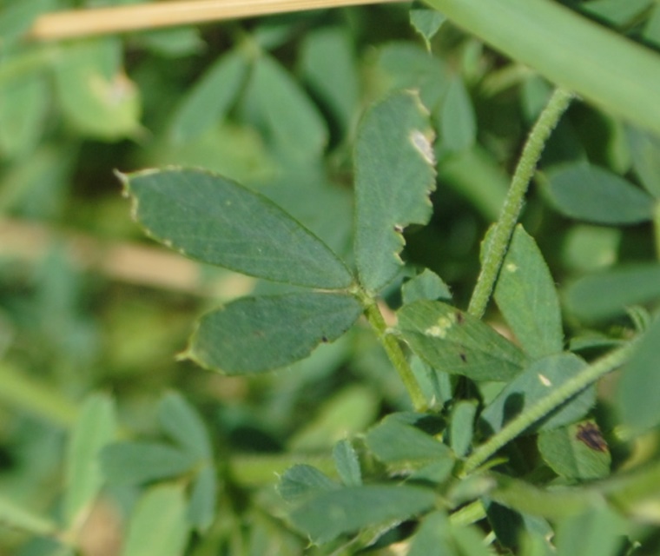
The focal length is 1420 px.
<question>Compute the depth of the plant stalk seen at x=516, y=200 in camera coordinates.</question>
<answer>approx. 133 mm</answer>
<question>Figure out whether the spot at pixel x=541, y=55 or the spot at pixel x=650, y=475 is nearer the camera.</question>
<answer>the spot at pixel x=650, y=475</answer>
<question>the camera and the spot at pixel x=235, y=324 less than 70 mm apart? (Y/N)</question>
<answer>N</answer>
<question>Please tell me the depth of the green leaflet seen at x=232, y=228 as seen from the camera.</question>
<answer>approx. 132 mm</answer>
<question>I want to know how far the spot at pixel x=557, y=386 is from the camera.</question>
<answer>approx. 127 mm</answer>
<question>Give an estimate of the distance between the plant stalk seen at x=516, y=200 and the green leaflet seen at x=232, y=228.</question>
<answer>approx. 27 mm</answer>
